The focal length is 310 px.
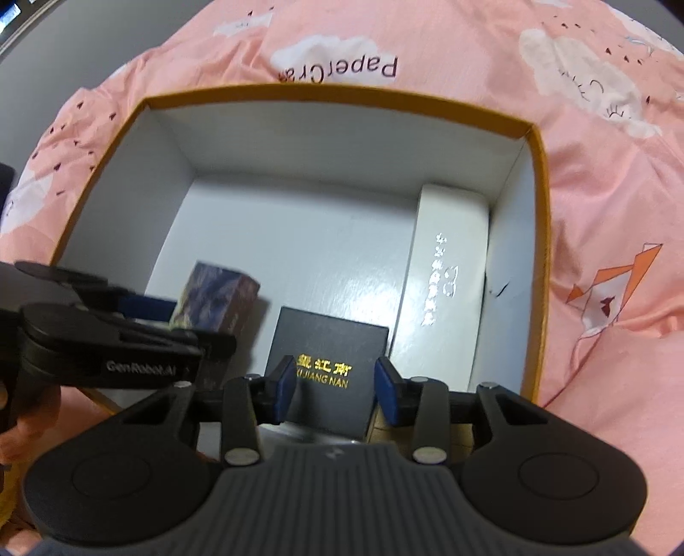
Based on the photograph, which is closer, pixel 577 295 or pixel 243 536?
pixel 243 536

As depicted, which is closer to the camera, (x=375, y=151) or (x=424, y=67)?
(x=375, y=151)

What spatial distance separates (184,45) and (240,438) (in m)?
0.674

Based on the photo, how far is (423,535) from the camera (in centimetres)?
3.5

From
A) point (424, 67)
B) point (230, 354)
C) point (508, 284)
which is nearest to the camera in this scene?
point (508, 284)

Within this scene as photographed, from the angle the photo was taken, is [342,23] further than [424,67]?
Yes

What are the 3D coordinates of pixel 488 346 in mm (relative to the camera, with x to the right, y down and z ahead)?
(92, 36, 177)

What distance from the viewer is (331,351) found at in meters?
0.198

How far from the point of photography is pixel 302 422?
0.617ft

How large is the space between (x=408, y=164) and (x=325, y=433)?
192mm

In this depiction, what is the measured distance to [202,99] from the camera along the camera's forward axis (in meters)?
0.194

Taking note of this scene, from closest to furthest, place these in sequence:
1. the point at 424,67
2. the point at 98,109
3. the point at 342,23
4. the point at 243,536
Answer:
the point at 243,536 → the point at 424,67 → the point at 342,23 → the point at 98,109

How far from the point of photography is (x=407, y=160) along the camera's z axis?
0.213m

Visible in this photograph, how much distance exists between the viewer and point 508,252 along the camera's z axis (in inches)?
6.93

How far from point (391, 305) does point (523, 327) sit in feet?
0.373

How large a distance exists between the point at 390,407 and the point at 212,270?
0.164m

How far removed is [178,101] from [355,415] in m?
0.263

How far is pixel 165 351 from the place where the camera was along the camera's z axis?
0.123 meters

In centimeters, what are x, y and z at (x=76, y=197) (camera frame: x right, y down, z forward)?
(-32.1, -11.0, 28.5)

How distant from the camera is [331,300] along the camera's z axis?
24.3 centimetres

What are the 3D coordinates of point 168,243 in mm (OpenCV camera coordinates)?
(-165, -43, 281)

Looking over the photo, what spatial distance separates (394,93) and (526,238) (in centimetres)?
11.1

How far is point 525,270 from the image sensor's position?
0.144m
